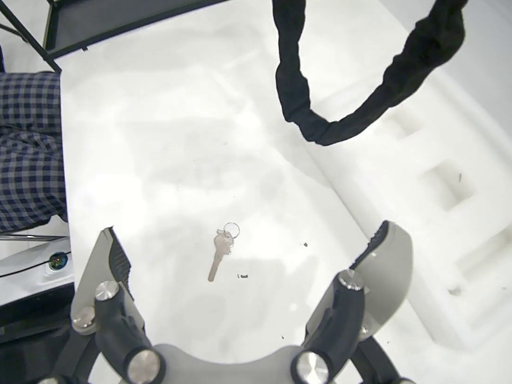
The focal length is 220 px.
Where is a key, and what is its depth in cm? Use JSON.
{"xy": [223, 239], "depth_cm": 27.7}
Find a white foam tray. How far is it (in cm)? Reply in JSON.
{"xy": [437, 167], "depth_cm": 24.4}
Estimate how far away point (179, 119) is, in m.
0.337
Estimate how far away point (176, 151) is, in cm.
32.1
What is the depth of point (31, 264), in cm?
55.7
